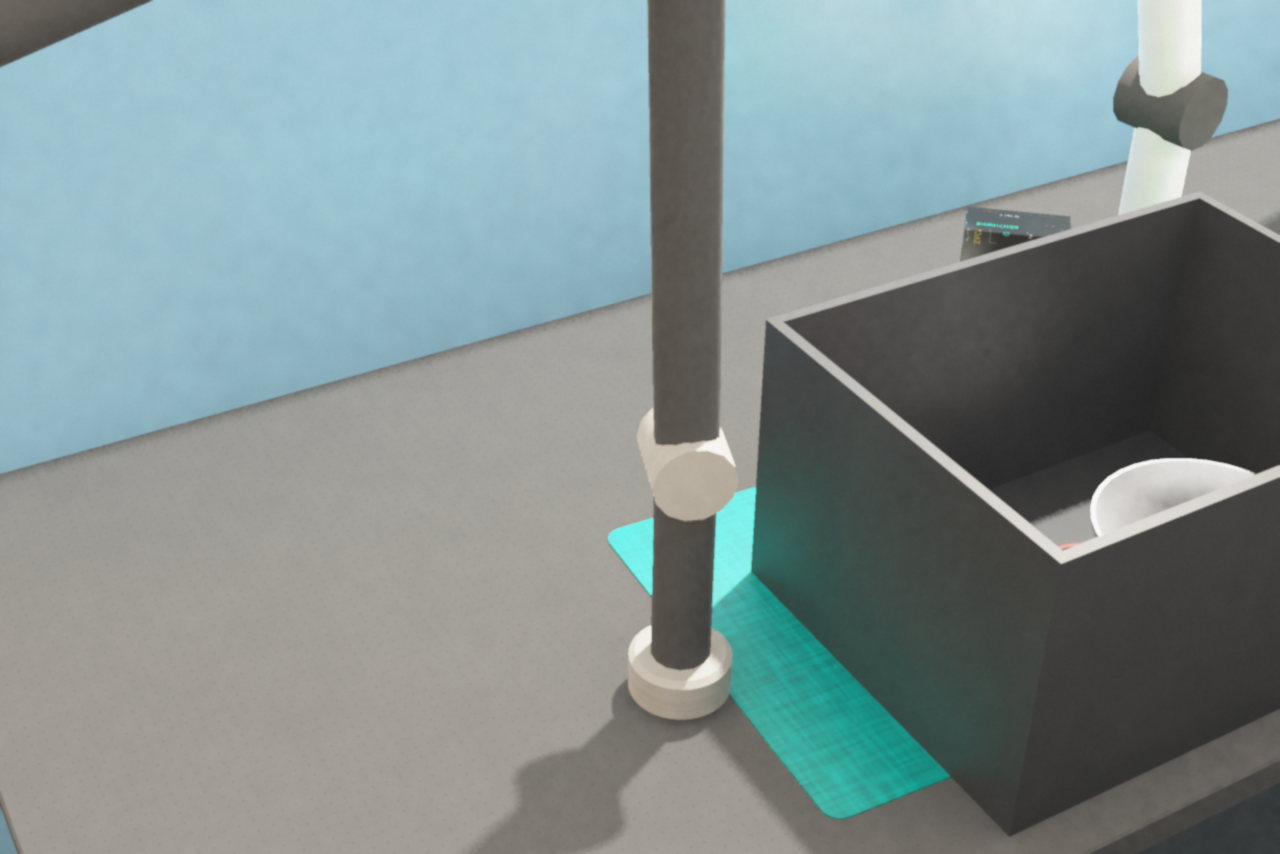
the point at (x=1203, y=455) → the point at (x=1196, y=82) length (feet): 1
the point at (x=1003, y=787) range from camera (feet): 4
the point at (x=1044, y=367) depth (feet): 4
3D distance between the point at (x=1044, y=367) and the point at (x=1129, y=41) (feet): 2
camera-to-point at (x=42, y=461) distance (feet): 5
